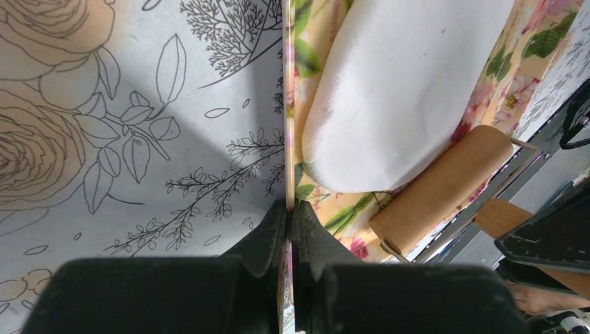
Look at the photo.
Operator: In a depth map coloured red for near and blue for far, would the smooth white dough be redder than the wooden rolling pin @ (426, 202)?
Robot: yes
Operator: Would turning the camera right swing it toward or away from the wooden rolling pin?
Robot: toward
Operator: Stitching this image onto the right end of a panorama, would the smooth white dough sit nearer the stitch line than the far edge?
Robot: no
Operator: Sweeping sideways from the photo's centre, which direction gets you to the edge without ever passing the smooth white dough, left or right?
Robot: left
